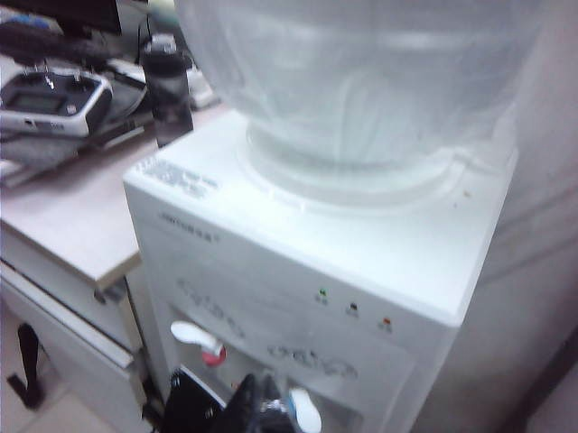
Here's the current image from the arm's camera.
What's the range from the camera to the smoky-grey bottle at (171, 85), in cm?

71.0 cm.

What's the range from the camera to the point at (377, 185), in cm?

32.8 cm.

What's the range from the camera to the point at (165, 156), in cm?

38.1 cm.

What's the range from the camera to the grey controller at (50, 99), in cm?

68.2 cm.

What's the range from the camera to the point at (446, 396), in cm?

75.3 cm.

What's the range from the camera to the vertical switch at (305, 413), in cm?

36.2 cm.

